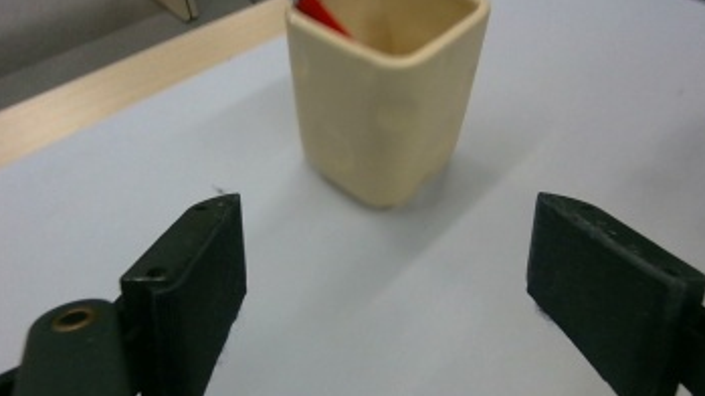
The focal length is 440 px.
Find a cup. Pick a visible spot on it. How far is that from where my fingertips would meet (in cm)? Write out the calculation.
Where the fingertips would meet: at (388, 219), depth ≈ 11.4 cm
Cup: at (384, 79), depth ≈ 19.3 cm
Forward = object depth − fingertip depth = 19.3 − 11.4 = 7.9 cm
Right of the fingertips ≈ 0.5 cm
Down from the fingertips ≈ -5.6 cm
Distance = √(forward² + right² + down²) = √(7.9² + 0.5² + (-5.6)²) = 9.7 cm
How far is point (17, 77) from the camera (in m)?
1.460
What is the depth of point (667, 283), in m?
0.065
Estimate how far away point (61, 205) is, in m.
0.281
